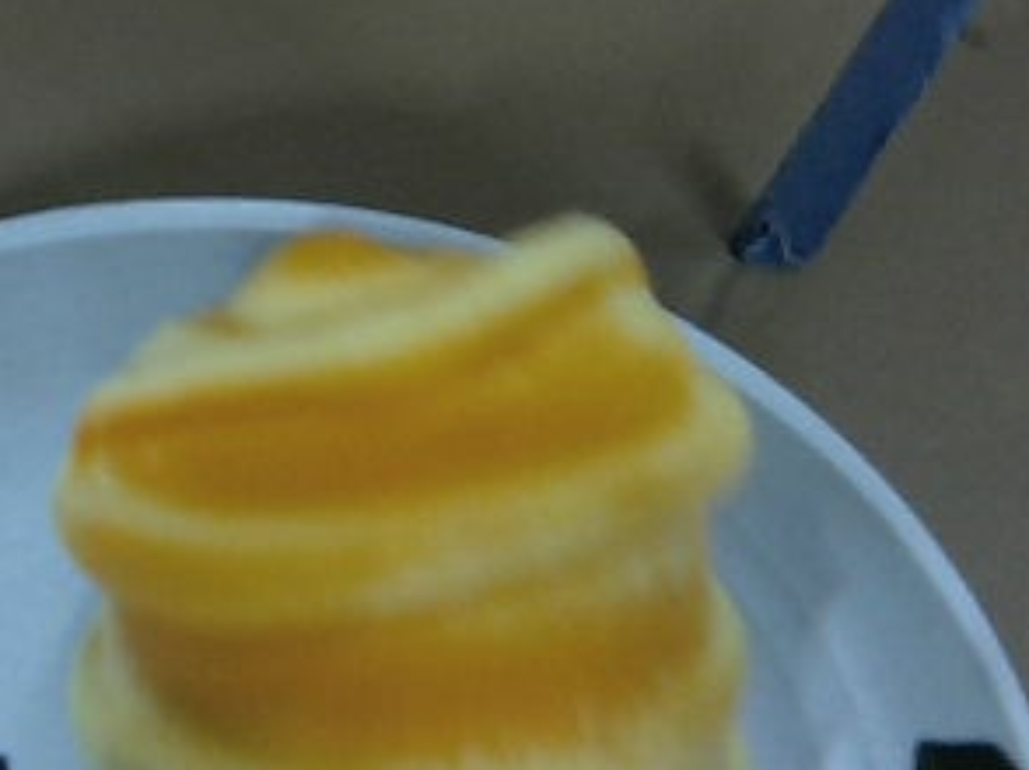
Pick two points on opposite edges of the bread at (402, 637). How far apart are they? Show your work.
Actual size: about 6.7 cm
Opposite edges: (81, 644), (739, 631)
Apparent size = sqrt((739 - 81)^2 + (644 - 631)^2) = 658 px
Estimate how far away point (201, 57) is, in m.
0.190
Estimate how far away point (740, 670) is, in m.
0.169
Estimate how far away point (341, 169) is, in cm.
19.3
